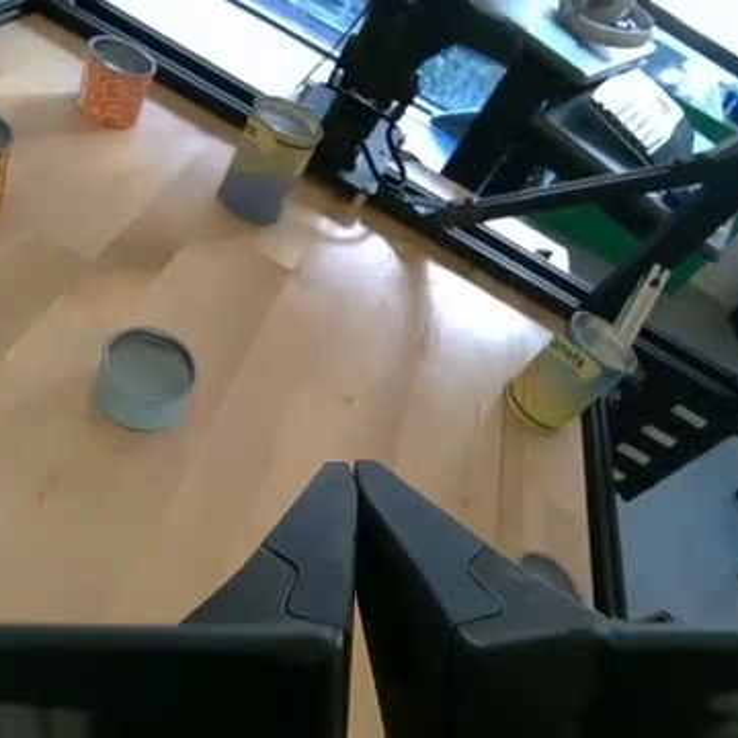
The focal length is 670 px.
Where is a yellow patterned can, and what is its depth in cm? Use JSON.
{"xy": [575, 372], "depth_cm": 57.8}
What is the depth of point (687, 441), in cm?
84.5
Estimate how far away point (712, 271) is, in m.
3.458
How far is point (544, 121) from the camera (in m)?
1.038
